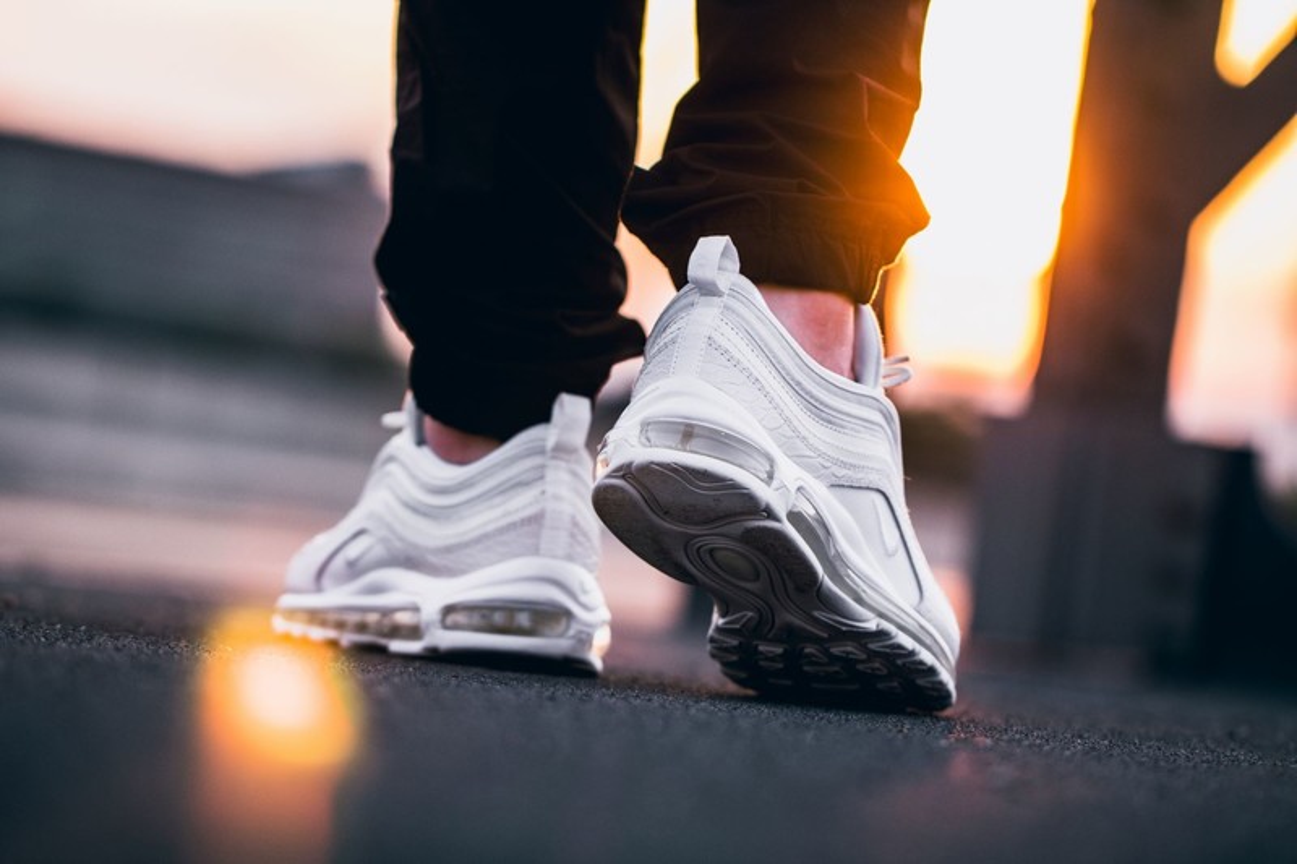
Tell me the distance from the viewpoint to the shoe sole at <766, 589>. 0.774 m
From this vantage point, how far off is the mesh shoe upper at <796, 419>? 0.783 m
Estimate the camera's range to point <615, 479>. 0.745 m
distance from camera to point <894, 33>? 0.785 m
